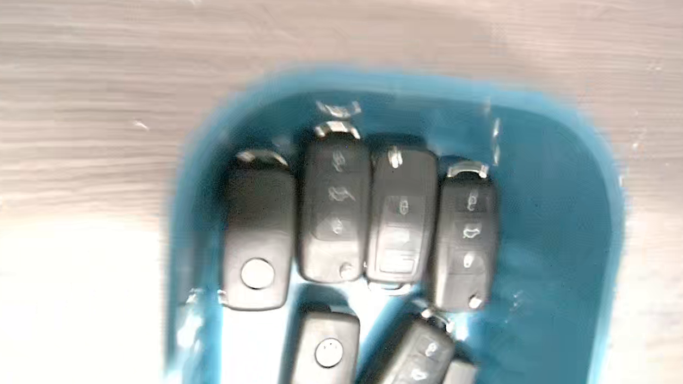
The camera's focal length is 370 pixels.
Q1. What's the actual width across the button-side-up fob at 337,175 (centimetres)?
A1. 3.0

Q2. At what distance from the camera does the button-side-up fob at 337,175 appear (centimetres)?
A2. 15.8

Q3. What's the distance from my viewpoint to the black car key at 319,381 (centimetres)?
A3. 17.3

